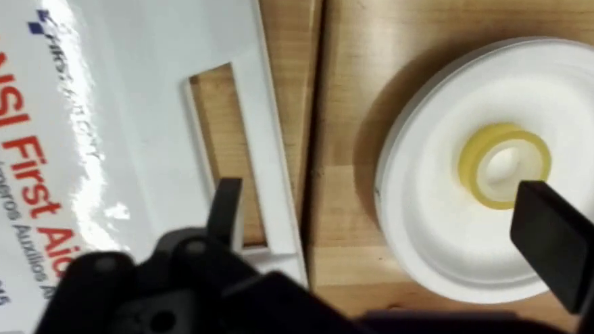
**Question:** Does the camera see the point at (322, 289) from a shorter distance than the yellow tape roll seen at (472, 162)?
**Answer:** No

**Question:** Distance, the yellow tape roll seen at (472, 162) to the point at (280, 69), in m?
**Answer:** 0.11 metres

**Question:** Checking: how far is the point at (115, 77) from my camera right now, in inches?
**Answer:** 8 inches

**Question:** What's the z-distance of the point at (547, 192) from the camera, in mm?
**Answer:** 147 millimetres

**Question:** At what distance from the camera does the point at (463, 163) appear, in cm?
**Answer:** 27 centimetres

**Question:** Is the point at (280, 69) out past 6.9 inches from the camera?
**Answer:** Yes

